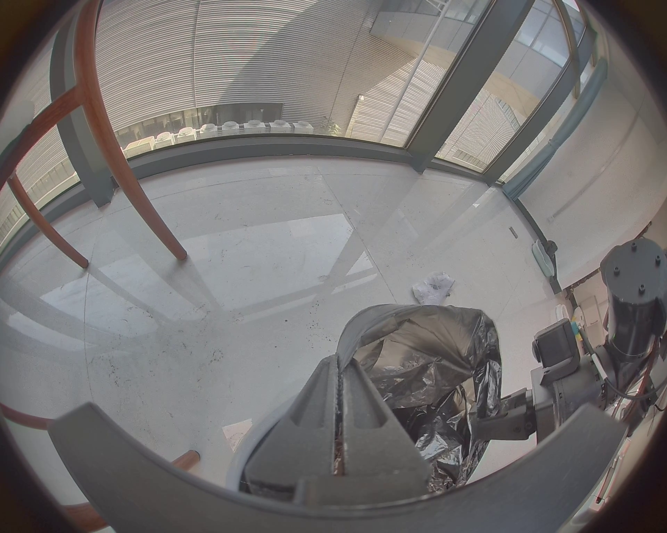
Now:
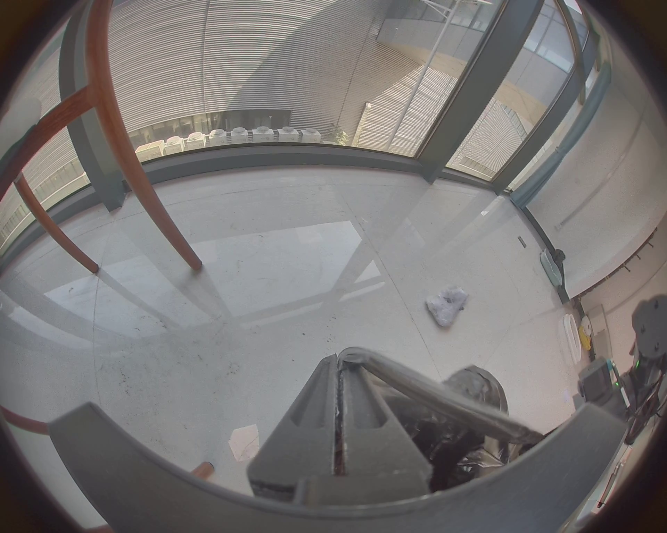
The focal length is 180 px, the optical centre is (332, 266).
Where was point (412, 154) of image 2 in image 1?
[402, 145]
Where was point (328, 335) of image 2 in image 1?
[312, 323]
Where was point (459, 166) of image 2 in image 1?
[452, 158]
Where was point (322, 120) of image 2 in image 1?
[315, 114]
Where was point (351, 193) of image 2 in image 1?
[340, 183]
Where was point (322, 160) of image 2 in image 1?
[311, 151]
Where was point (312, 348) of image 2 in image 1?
[296, 336]
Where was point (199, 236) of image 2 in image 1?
[187, 227]
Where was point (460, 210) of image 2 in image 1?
[452, 202]
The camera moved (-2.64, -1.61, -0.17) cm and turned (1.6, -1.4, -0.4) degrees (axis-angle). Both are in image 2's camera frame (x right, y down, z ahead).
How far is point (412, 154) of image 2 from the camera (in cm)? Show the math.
Same point in image 1: (402, 145)
Lens distortion: too large to triangulate
Depth by eye ≈ 90.0 cm
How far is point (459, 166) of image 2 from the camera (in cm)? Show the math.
Same point in image 1: (452, 158)
Lens distortion: too large to triangulate
Depth by eye ≈ 111.7 cm
